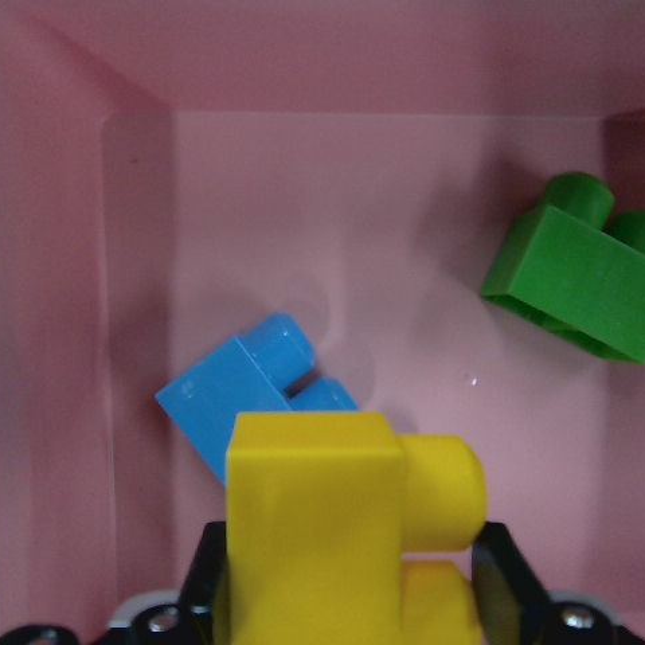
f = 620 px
Is my end effector aligned on the green block inside 50 millimeters? No.
Would moving the gripper 44 millimeters in its pointing direction leave it still before the green block? Yes.
